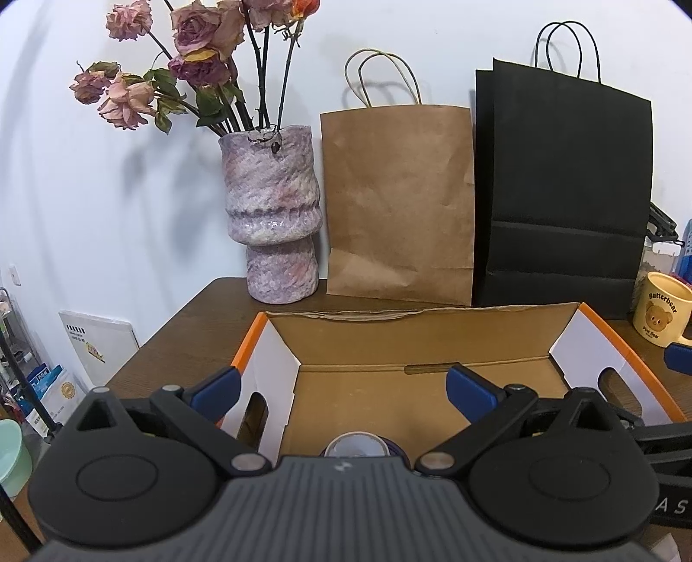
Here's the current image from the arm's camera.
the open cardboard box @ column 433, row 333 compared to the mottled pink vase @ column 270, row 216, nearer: open cardboard box
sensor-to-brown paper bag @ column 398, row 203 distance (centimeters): 41
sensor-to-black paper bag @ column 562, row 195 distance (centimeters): 32
